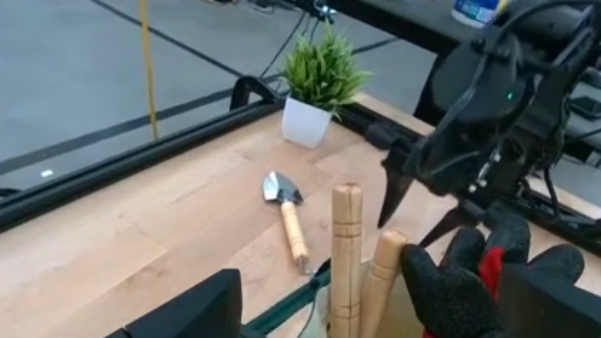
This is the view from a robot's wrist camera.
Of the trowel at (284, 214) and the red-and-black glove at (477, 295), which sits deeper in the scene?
It would be the trowel.
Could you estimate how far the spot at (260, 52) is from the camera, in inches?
About 142.8 in from the camera.
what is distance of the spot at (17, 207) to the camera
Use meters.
It's about 0.421 m away.
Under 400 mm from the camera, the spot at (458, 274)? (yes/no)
Yes.
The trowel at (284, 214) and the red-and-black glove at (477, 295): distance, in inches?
It's about 12.0 in.
